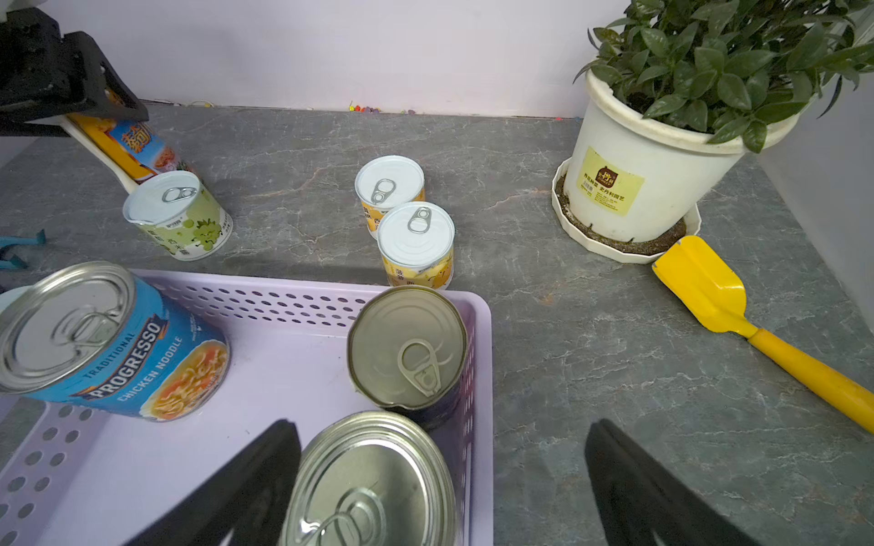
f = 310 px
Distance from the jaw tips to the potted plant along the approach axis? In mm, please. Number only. 176
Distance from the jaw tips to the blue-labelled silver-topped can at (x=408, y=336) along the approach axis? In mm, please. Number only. 90
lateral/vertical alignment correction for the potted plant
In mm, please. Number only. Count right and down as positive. (178, -101)
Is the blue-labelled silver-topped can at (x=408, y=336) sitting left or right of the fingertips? left
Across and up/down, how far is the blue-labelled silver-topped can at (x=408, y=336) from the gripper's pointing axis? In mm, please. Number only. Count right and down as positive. (-21, 34)
